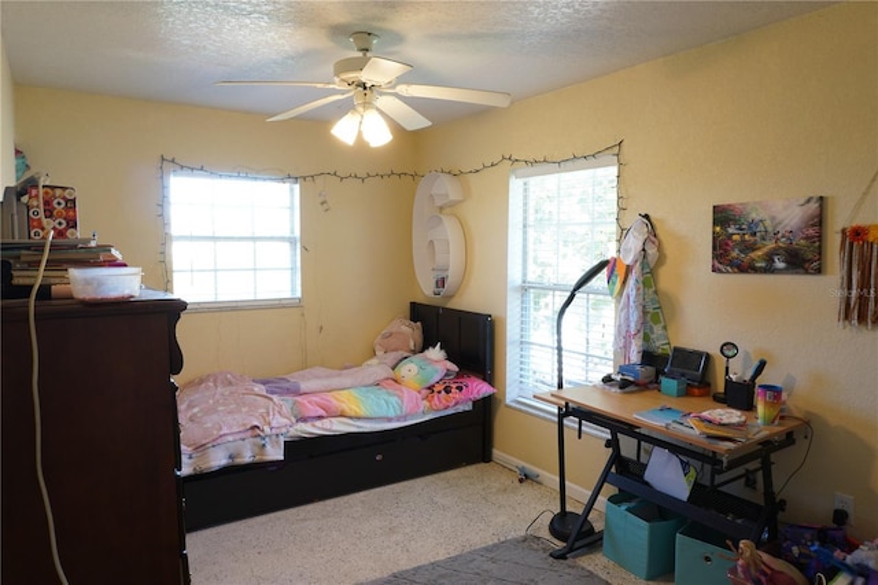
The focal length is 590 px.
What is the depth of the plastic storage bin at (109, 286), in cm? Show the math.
Edges: (69, 285), (141, 282)
True span ≈ 16.2 cm
Apparent span = √((141 − 69)² + (285 − 282)²) = 72 px
Depth = focal length × true span ÷ apparent span = 590 × 16.2 ÷ 72 = 132.8 cm
